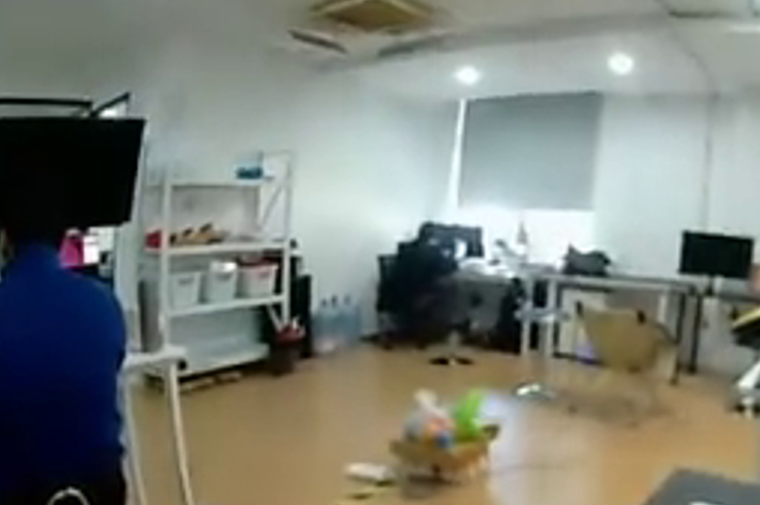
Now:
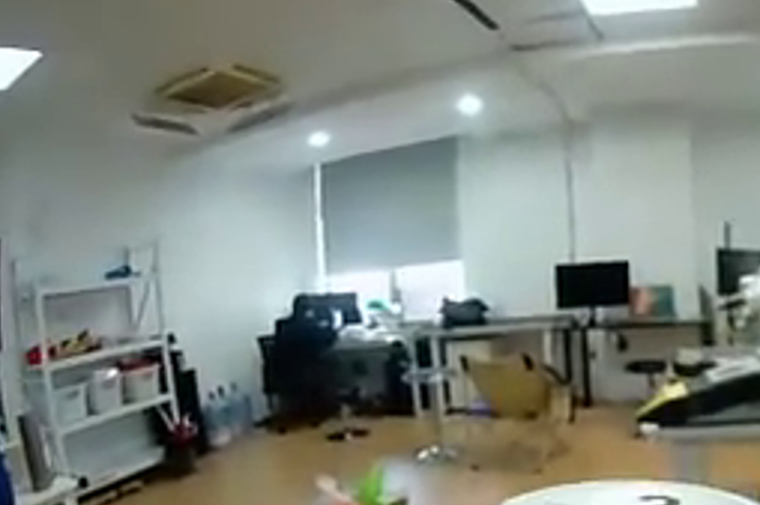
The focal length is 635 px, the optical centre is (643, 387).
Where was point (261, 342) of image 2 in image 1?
[382, 260]
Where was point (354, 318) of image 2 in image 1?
[477, 252]
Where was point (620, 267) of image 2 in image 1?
[746, 242]
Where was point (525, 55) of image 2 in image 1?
[680, 21]
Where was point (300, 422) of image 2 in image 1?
[407, 342]
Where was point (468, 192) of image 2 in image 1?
[608, 148]
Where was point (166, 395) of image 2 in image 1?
[278, 296]
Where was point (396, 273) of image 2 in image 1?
[525, 215]
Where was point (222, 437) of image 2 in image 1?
[327, 345]
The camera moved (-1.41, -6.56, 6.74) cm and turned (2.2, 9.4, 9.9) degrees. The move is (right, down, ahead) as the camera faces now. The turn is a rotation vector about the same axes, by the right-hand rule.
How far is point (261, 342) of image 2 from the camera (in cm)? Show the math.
Match in image 1: (382, 260)
Lens distortion: too large to triangulate
Estimated depth ≈ 481.3 cm
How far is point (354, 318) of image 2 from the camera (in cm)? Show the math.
Match in image 1: (477, 252)
Lens distortion: too large to triangulate
Estimated depth ≈ 517.7 cm
